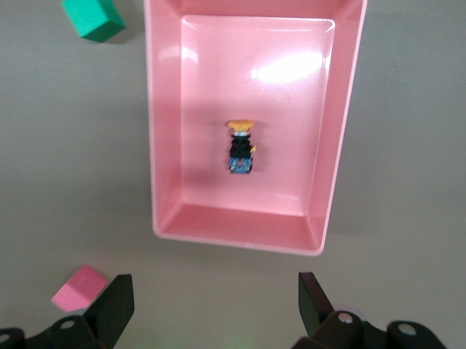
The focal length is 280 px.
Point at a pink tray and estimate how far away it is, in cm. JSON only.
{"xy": [269, 62], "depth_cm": 40.8}
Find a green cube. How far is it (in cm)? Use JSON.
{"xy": [96, 19], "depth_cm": 37.5}
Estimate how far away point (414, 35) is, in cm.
37.1
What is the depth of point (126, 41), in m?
0.428
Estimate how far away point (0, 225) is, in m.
0.576
